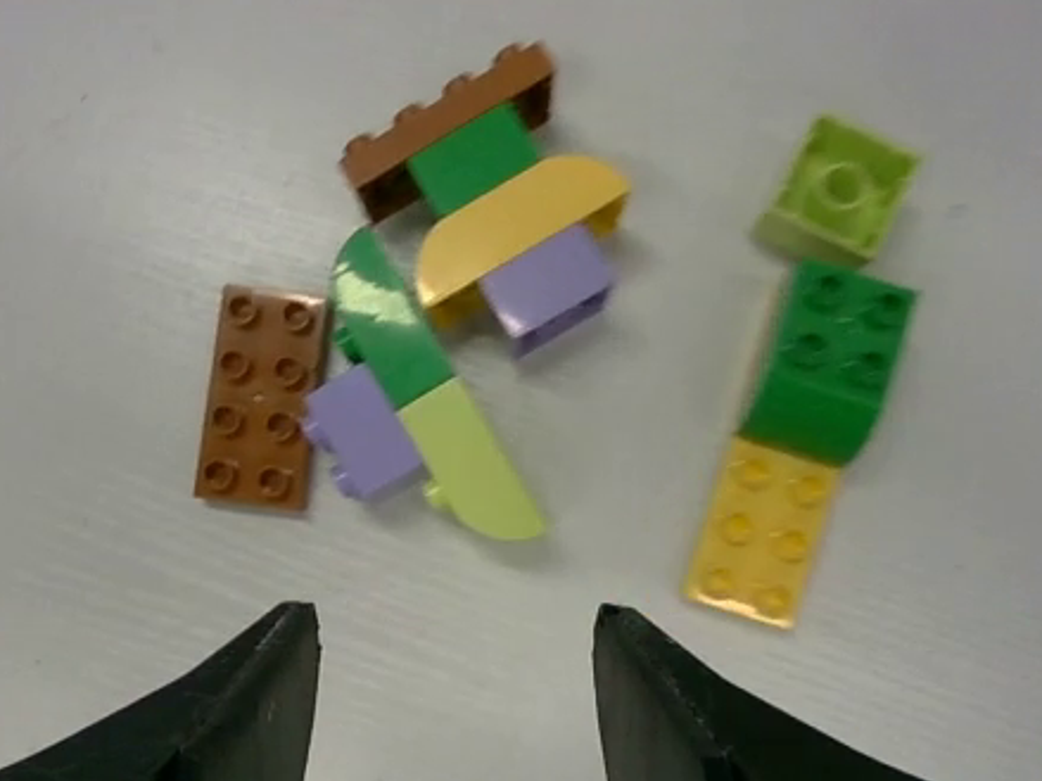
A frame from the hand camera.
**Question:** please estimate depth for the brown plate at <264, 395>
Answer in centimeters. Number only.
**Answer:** 26.8

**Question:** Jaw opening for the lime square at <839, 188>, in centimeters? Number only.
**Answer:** 3.1

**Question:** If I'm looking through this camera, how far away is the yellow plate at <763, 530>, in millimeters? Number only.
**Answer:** 260

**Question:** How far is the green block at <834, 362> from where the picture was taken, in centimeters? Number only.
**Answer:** 24.1

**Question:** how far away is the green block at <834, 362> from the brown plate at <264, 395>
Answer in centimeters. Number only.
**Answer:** 15.5

